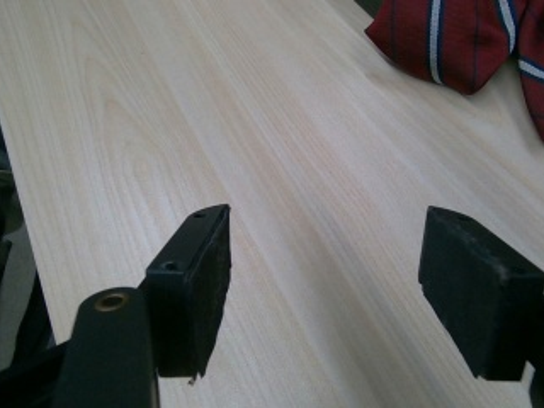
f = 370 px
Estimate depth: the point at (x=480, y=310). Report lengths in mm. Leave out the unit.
72

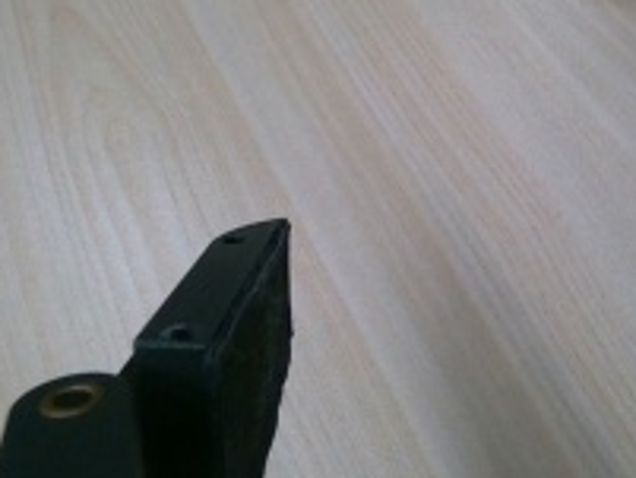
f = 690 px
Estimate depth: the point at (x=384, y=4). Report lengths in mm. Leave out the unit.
201

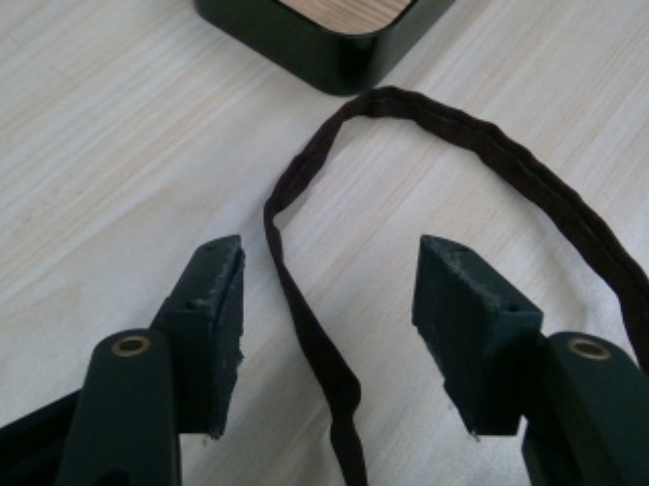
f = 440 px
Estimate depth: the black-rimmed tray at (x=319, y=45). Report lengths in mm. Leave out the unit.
155

